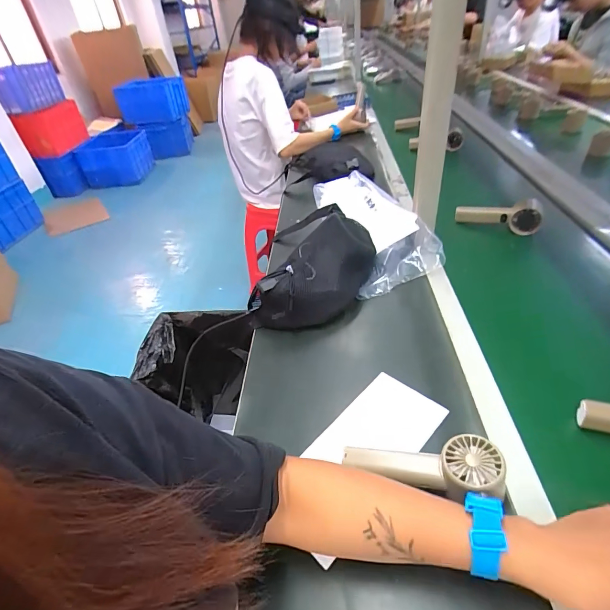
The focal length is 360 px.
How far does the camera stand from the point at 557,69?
4.927 feet

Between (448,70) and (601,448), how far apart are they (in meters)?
0.711

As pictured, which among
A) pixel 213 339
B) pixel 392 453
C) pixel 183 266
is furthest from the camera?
pixel 183 266

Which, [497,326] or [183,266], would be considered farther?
[183,266]

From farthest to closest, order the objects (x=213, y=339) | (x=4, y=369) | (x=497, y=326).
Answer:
(x=213, y=339)
(x=497, y=326)
(x=4, y=369)

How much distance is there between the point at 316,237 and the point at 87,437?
54.1cm

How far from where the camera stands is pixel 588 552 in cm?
26.6

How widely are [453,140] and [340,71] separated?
152.4cm

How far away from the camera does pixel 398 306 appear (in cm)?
60.6

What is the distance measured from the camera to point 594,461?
669 mm

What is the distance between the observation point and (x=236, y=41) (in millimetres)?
1327

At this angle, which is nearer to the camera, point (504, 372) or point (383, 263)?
point (383, 263)

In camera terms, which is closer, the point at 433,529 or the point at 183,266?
the point at 433,529

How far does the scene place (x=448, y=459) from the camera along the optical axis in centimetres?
35.3

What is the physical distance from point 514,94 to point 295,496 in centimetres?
178.6

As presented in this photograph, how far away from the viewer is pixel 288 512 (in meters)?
0.298

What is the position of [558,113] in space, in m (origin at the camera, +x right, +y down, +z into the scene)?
(0.850, -0.643, 1.220)

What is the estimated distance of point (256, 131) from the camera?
4.287 feet

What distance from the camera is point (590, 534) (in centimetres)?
27.7

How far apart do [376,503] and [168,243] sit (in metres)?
2.344

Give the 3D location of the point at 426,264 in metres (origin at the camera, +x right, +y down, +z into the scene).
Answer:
(0.219, -0.073, 0.655)

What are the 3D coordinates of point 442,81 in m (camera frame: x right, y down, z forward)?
(0.213, -0.346, 0.562)

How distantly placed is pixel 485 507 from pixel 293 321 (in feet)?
1.250
